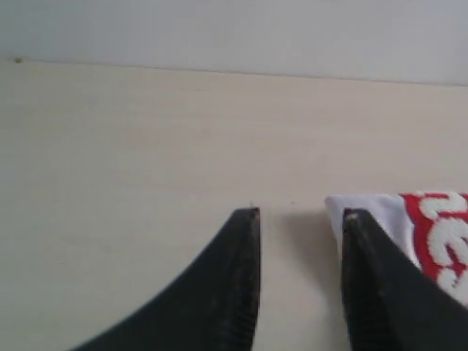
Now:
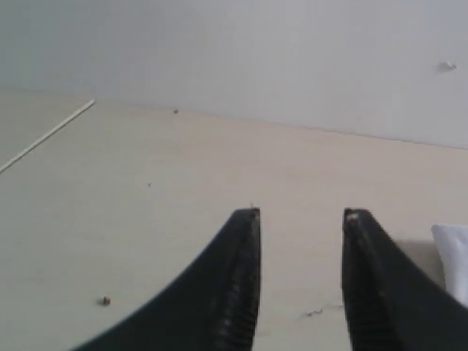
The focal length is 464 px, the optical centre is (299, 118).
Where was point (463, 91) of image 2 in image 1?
[363, 20]
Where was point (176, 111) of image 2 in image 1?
[18, 59]
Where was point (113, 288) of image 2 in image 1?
out of view
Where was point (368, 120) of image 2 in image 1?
[260, 57]
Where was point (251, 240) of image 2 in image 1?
on the gripper
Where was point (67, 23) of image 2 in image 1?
out of view
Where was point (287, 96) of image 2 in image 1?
[160, 34]
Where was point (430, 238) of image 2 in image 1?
[322, 208]
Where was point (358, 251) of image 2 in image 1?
on the gripper
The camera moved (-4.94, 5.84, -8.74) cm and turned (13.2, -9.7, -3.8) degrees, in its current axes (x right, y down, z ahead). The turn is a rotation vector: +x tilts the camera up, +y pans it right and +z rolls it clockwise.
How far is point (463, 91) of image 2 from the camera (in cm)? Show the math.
Same point in image 1: (363, 20)
Lens distortion: small
With the camera's turn undone = (363, 20) rotated by (-13.2, 9.7, 3.8) degrees = (447, 134)
Disparity in y = 134 − 91 = 43 px
Pixels from centre = 134 − 118 = 16 px
Depth = (focal length × move down − pixels from centre × move ahead) ÷ disparity = (464 × 5.84 − 16 × (-8.74)) ÷ 43 = (2709.76 − (-139.84)) ÷ 43 = 2849.6 ÷ 43 = 66.3 cm
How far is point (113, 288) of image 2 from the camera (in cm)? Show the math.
Same point in image 1: out of view, so can't triangulate
Estimated depth ≈ 38.0 cm
